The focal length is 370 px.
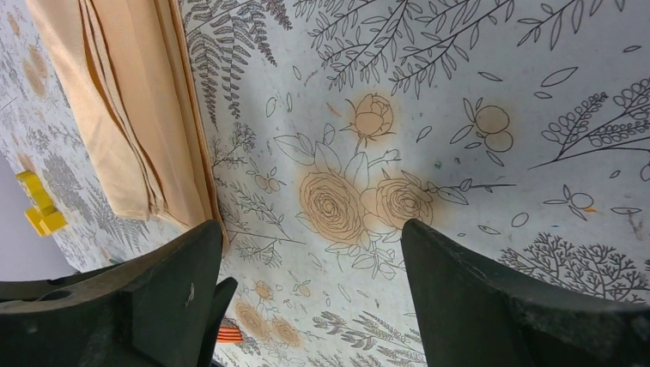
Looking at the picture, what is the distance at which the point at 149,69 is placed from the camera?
207 millimetres

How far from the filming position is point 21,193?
690mm

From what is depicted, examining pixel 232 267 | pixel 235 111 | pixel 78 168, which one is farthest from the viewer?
pixel 78 168

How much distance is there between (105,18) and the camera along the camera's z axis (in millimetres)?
221

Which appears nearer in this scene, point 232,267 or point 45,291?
point 45,291

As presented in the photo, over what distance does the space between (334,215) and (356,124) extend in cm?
5.4

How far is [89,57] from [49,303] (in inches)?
9.56

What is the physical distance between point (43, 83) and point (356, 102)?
0.361 metres

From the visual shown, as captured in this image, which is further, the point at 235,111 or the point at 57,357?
the point at 235,111

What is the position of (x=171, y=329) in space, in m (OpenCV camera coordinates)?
(-0.040, 0.038, 0.096)

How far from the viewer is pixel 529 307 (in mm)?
64

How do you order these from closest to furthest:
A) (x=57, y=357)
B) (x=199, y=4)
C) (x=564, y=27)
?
1. (x=57, y=357)
2. (x=564, y=27)
3. (x=199, y=4)

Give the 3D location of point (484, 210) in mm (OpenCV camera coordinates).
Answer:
(59, 10, 138)

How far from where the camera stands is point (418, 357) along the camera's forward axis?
200 millimetres

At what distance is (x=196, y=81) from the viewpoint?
0.673 ft

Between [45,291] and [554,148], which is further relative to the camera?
[45,291]

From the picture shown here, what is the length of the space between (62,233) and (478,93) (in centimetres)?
73.1

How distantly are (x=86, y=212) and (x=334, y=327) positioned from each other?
39.4 cm

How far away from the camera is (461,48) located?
117 millimetres

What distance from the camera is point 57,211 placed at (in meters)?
0.565

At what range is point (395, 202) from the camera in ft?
0.529

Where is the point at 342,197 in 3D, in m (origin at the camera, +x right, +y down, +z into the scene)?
(0.008, 0.007, 0.179)

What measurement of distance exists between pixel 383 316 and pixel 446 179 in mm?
97
